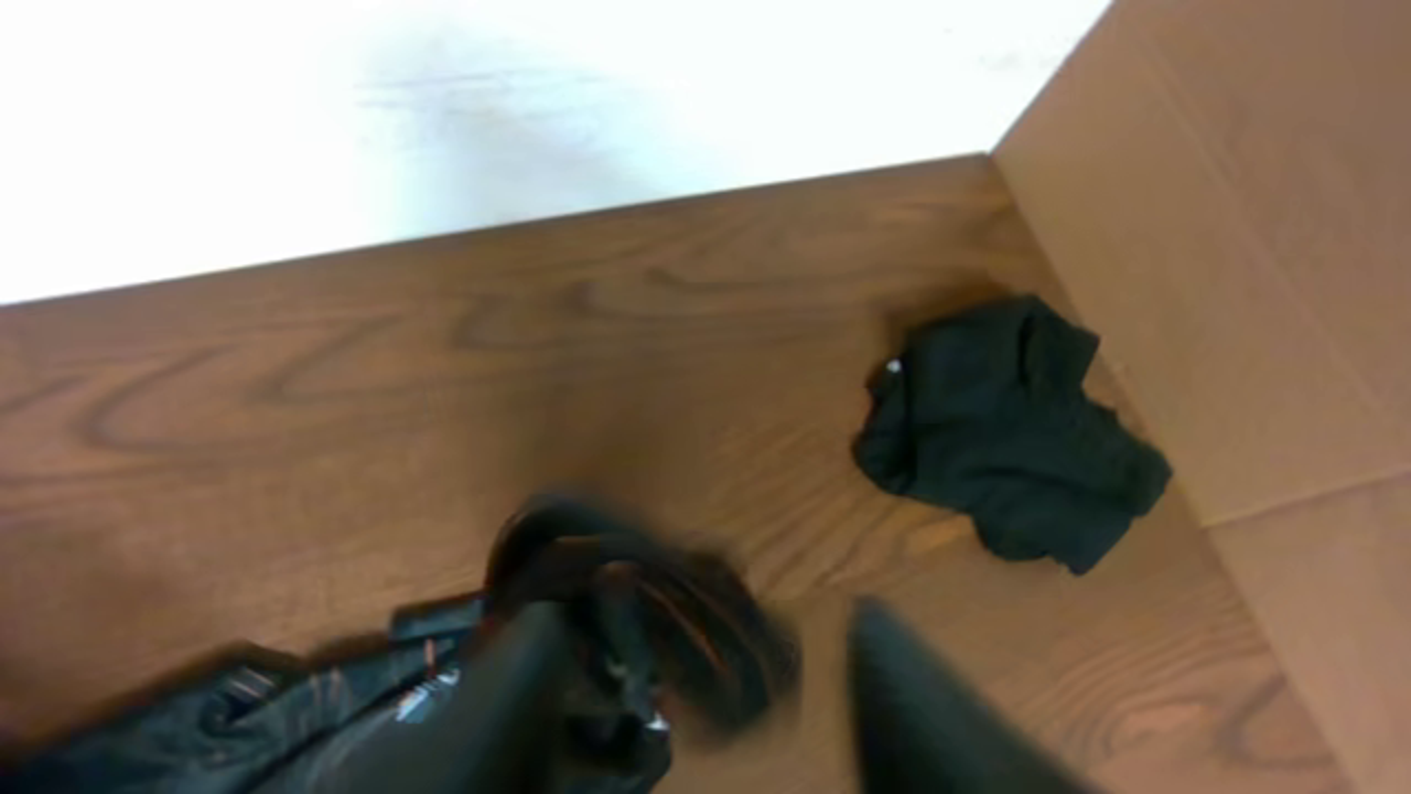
> The black fabric at [986, 442] less wide than 3in?
no
> please estimate depth for the black fabric at [986, 442]
~20.9in
